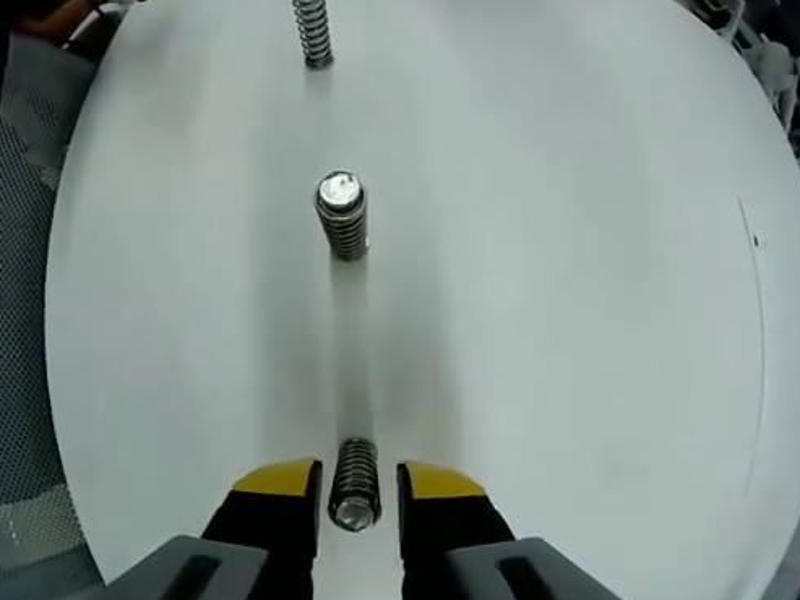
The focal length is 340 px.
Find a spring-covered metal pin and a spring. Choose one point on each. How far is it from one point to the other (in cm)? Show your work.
Spring-covered metal pin: at (341, 198), depth: about 9.4 cm
Spring: at (356, 506), depth: about 9.0 cm
Difference in the image plane: about 9.0 cm
Depth difference = 9.4 - 9.0 = 0.4 cm
Distance = sqrt(difference in the image plane^2 + depth difference^2) = sqrt(9.0^2 + 0.4^2) = 9.0 cm
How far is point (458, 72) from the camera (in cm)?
15.8
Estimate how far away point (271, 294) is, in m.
0.15
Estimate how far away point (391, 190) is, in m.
0.15
